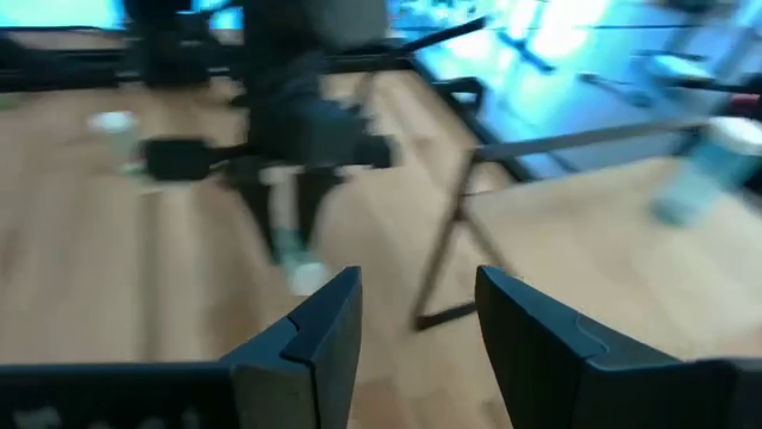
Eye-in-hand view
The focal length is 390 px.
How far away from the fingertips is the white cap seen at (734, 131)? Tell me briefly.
The white cap seen at (734, 131) is 19.8 centimetres away.
